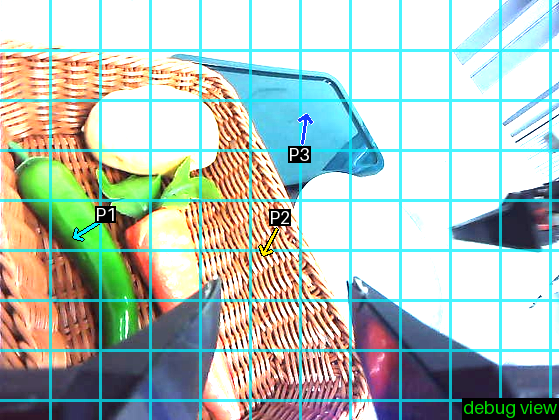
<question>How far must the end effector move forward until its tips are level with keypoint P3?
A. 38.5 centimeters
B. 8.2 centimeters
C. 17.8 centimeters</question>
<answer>A</answer>
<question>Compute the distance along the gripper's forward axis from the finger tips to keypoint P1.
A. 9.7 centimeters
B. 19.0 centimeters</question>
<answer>A</answer>
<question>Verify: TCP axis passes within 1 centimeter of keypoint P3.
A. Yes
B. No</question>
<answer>B</answer>
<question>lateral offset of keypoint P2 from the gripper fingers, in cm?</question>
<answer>1.8 centimeters left</answer>
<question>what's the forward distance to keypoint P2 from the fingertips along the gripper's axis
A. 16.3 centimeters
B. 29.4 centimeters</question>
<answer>A</answer>
